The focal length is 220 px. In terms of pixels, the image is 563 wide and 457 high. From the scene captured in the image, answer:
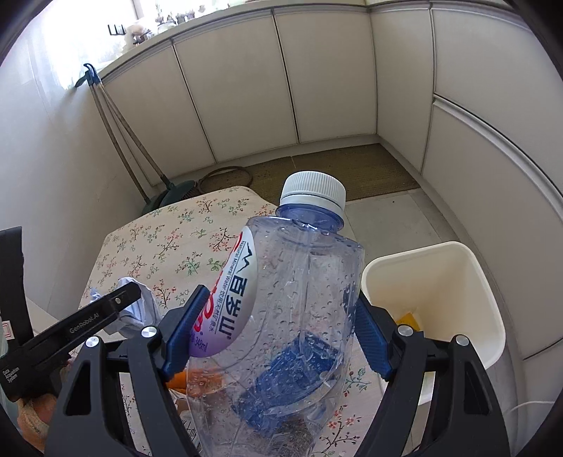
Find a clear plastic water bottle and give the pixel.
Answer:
[292, 299]

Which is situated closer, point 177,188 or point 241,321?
point 241,321

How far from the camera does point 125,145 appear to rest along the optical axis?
32.36 inches

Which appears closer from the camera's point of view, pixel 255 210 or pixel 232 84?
pixel 255 210

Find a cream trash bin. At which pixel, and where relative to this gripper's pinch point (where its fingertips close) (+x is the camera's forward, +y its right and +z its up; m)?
(436, 299), offset (0.238, 0.351, -0.111)

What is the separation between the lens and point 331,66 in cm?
69.3

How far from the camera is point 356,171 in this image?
88.8 cm

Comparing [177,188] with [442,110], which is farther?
[177,188]

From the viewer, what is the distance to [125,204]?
2.587ft

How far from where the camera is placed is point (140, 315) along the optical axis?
0.553 ft

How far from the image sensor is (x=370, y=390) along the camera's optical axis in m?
0.19

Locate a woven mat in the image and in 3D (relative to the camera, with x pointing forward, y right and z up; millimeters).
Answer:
(334, 169), at (925, 258, 285)

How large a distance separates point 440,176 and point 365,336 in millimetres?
736

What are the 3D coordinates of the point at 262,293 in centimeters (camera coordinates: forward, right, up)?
(7.9, -0.6, -2.3)

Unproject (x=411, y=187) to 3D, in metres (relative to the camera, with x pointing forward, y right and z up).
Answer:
(0.768, 0.560, 0.188)

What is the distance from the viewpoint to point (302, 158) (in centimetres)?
102.9

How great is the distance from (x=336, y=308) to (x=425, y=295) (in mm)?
439

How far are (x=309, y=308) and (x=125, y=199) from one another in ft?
3.33

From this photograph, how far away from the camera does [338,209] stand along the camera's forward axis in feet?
0.32

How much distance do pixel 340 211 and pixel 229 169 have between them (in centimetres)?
105.2
